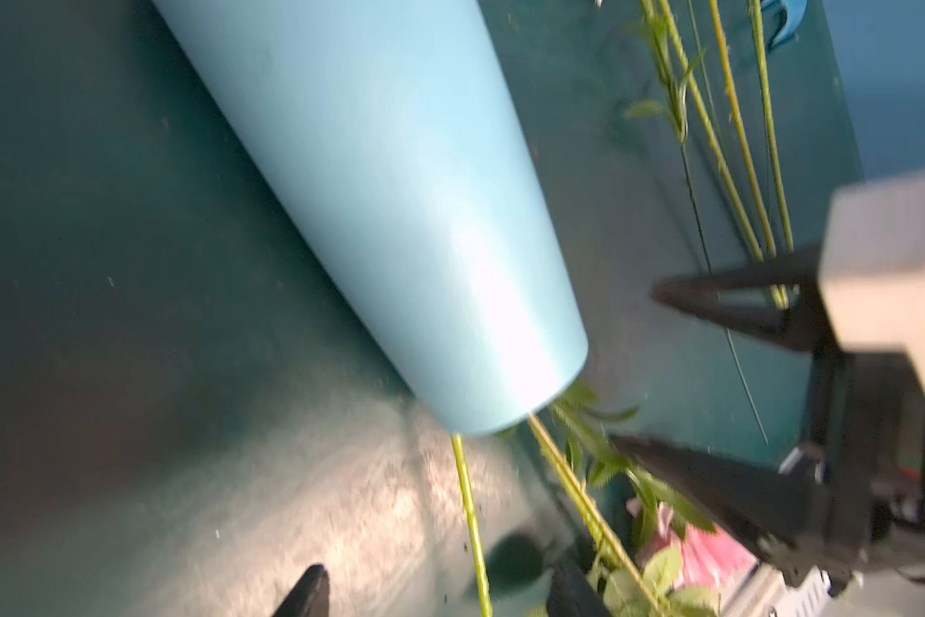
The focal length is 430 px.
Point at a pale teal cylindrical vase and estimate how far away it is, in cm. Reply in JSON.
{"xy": [321, 13], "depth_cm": 10.9}
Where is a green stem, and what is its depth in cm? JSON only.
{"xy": [487, 614], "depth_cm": 20.0}
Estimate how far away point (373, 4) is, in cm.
11.1
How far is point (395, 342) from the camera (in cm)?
15.4
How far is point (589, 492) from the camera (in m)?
0.252
